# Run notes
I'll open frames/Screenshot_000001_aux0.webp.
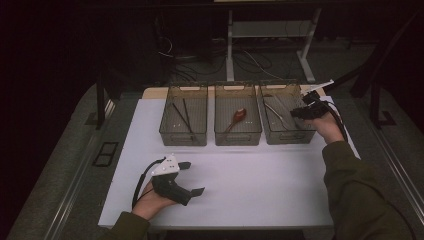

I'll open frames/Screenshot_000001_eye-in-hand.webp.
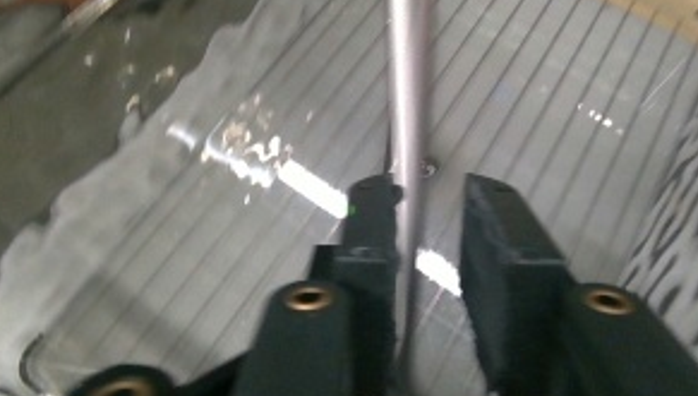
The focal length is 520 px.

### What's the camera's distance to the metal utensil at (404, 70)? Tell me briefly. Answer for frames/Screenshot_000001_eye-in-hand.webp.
It's 202 mm away.

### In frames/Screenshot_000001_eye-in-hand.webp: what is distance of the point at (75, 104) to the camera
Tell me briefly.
The camera is 169 mm from the point at (75, 104).

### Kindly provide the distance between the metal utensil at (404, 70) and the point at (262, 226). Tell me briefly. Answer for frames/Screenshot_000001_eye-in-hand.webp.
Around 81 mm, point to point.

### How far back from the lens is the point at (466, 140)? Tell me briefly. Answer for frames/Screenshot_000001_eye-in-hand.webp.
I'd estimate 189 mm.

